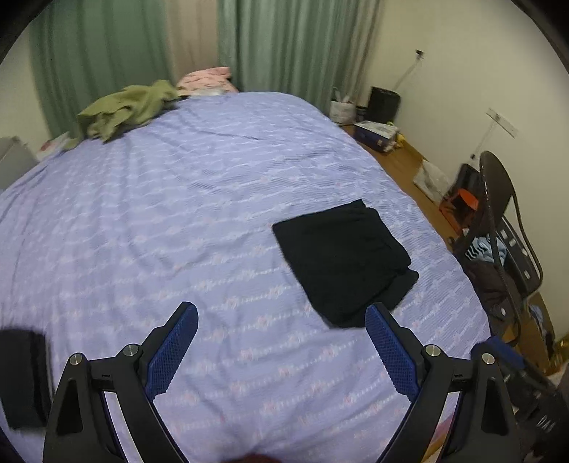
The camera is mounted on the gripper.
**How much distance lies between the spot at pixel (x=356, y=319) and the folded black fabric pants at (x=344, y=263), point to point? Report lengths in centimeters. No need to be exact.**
About 13 cm.

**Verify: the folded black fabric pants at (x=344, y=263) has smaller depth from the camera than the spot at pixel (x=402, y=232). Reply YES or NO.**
YES.

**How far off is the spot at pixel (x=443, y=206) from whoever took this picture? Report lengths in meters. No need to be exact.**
About 1.51 m.

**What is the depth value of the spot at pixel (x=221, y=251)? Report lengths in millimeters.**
About 455 mm.

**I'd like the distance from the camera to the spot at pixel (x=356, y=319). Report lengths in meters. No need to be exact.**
About 0.38 m.

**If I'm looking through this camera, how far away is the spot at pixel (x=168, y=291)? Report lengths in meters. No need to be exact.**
About 0.38 m.

